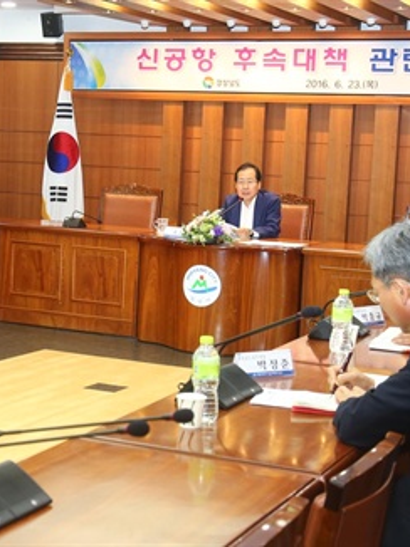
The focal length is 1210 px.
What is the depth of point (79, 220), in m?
8.922
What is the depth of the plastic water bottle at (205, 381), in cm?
333.0
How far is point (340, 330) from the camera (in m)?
4.484
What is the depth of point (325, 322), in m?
4.766
